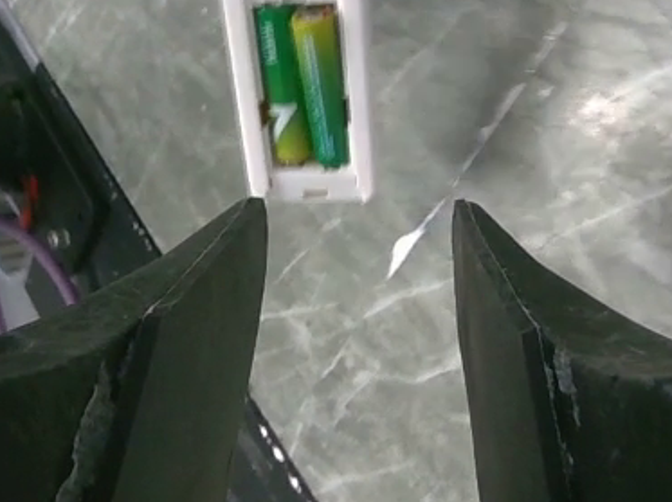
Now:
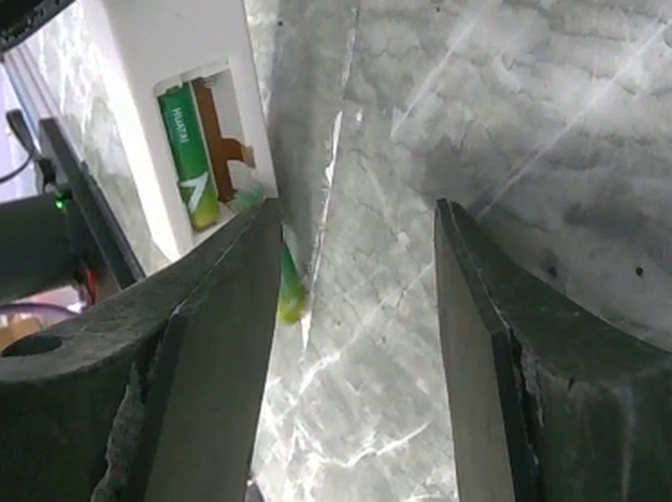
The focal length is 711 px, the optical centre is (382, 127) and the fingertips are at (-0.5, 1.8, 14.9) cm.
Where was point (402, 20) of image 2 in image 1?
[630, 28]
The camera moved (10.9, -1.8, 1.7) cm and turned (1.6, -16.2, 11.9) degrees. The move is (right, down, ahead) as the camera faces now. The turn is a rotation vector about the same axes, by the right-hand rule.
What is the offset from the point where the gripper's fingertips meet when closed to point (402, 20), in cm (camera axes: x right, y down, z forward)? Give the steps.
Same point in image 1: (630, 28)
Lens distortion: small
With the camera's turn undone = (630, 28) rotated by (-1.6, 16.2, -11.9) degrees = (854, -44)
Disparity in x = 854 - 402 = 452 px
Pixels from centre = 854 - 382 = 472 px
Depth = (focal length × move right - pixels from centre × move ahead) / disparity = (711 × 10.9 - 472 × 1.7) / 452 = (7749.9 - 802.4) / 452 = 6947.5 / 452 = 15.4 cm
Right of the camera = (x - centre x) × depth / focal length = (402 - 382) × 15.4 / 711 = 0.4 cm
Down from the camera = (y - centre y) × depth / focal length = (20 - 127) × 15.4 / 711 = -2.3 cm
Offset = (right, down, depth) - fingertips = (0.4, -2.3, 15.4) - (-0.5, 1.8, 14.9) = (0.9, -4.1, 0.5) cm
Would closing now pinch that exact spot? no
